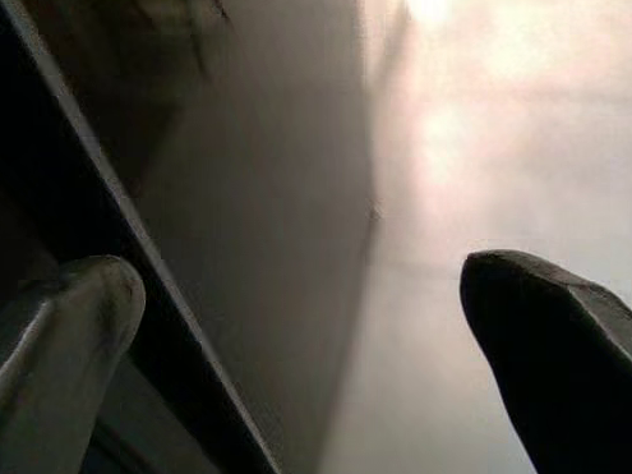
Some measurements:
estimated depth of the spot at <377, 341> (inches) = 34
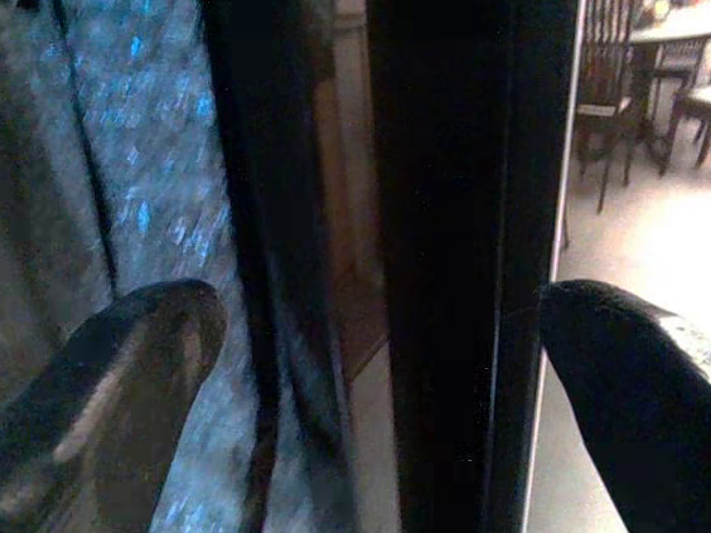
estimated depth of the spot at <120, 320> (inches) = 3
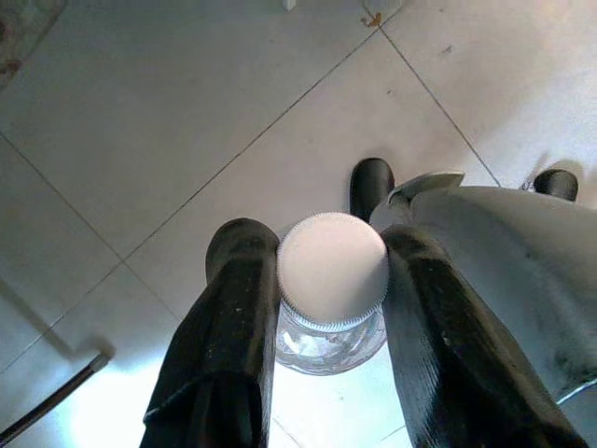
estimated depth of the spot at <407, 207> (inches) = 13
